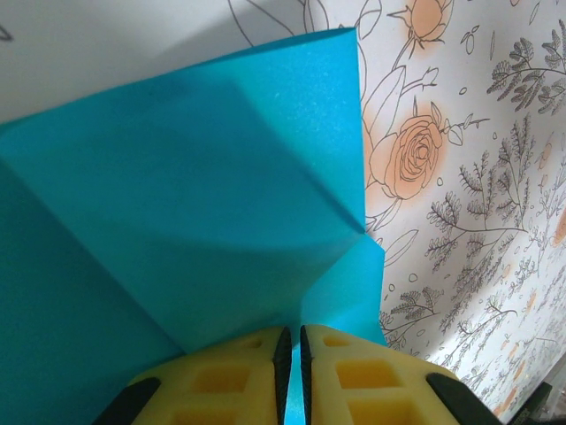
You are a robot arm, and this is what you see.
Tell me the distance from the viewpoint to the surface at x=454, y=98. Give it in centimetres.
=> 10.8
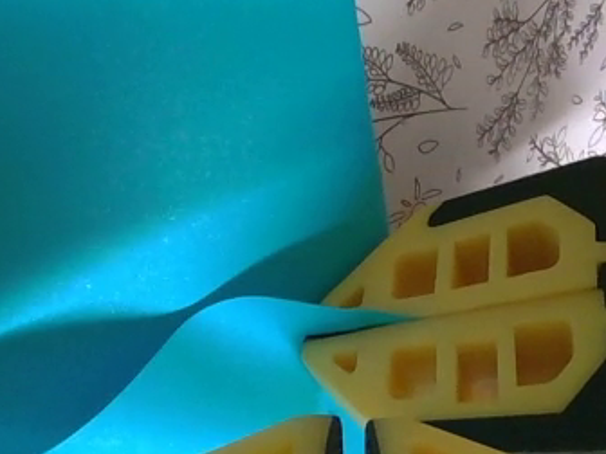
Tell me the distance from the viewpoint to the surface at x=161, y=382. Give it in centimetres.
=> 12.8
